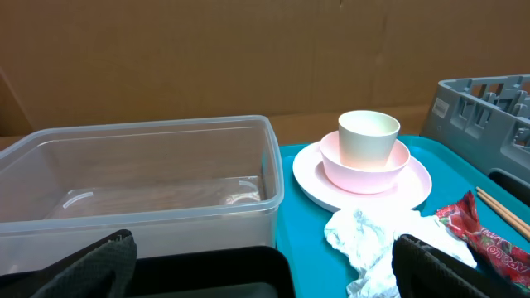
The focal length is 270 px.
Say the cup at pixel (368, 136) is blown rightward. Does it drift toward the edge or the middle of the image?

the edge

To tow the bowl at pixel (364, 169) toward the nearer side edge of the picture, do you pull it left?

no

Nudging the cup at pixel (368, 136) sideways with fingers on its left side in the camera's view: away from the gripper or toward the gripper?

away from the gripper

